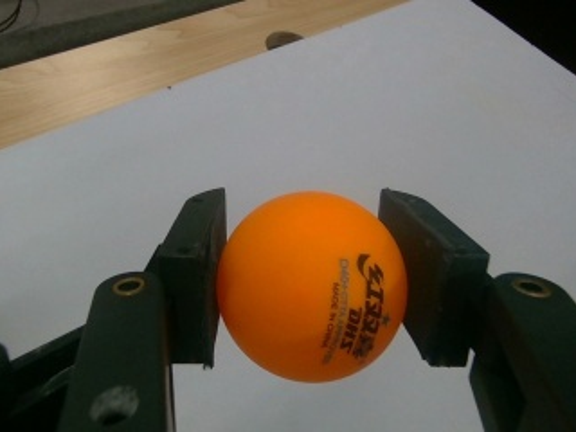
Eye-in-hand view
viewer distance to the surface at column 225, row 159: 28.7 centimetres
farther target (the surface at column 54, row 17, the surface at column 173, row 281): the surface at column 54, row 17
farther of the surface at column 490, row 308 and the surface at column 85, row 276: the surface at column 85, row 276
